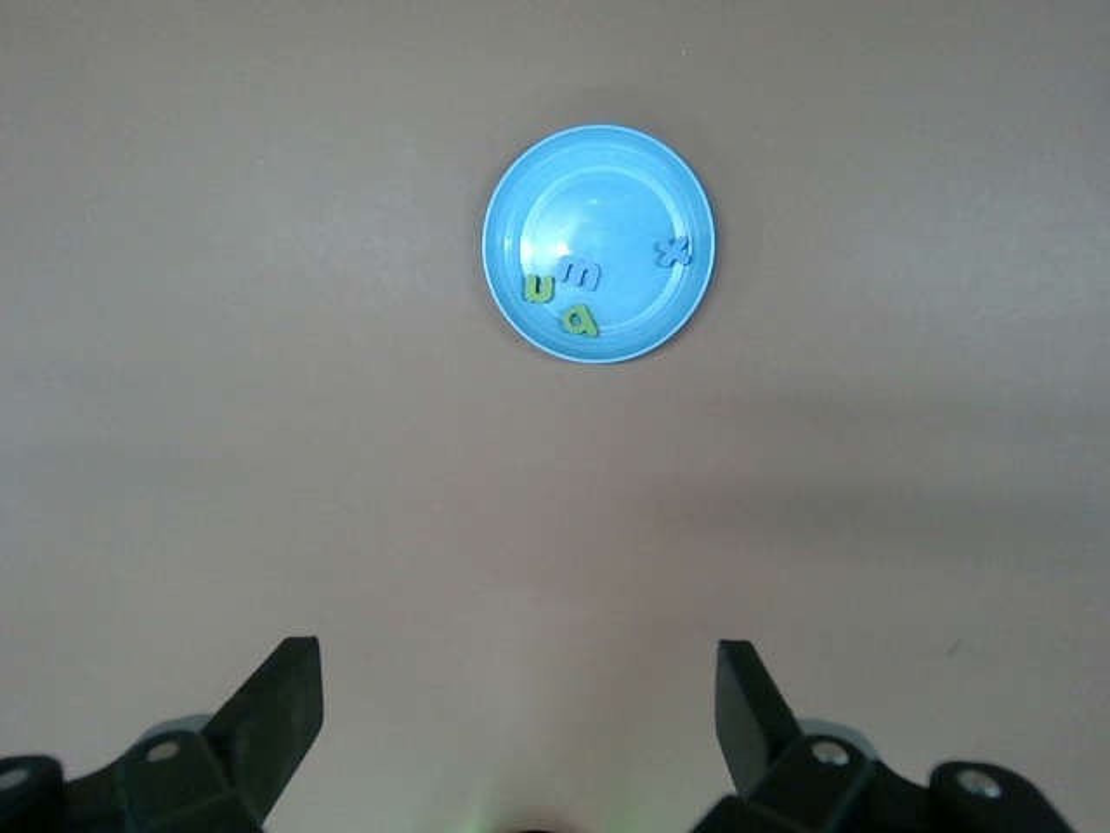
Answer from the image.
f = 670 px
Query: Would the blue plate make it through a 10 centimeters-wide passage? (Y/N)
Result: N
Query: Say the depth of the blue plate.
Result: From the lens, the blue plate is about 58.3 centimeters away.
